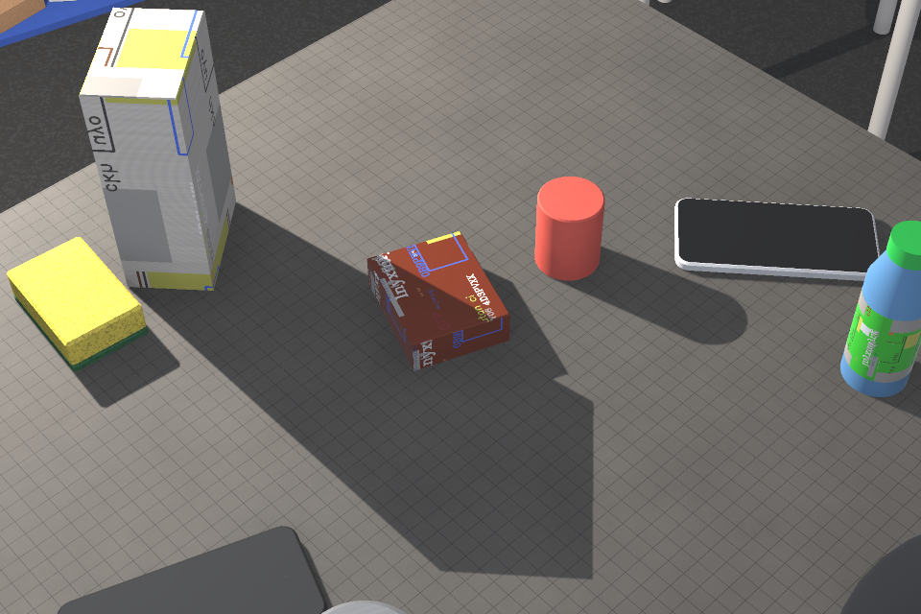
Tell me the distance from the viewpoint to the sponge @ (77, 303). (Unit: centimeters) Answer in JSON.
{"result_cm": 97.1}
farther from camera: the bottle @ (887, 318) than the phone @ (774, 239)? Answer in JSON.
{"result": false}
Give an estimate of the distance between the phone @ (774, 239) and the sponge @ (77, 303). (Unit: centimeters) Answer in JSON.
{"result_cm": 49.0}
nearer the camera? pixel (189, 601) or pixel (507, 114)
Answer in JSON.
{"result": "pixel (189, 601)"}
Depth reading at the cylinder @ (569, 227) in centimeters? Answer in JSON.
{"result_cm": 98.3}
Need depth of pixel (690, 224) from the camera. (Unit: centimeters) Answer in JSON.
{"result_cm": 104.8}
